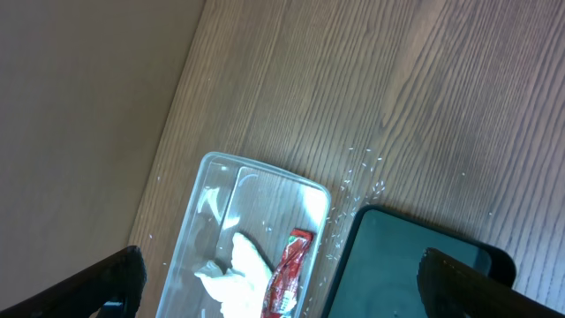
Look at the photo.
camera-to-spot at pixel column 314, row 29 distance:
48.1 centimetres
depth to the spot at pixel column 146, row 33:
45.2 centimetres
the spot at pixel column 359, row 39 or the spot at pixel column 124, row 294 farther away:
The spot at pixel column 359, row 39
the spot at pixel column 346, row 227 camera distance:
42.5 centimetres
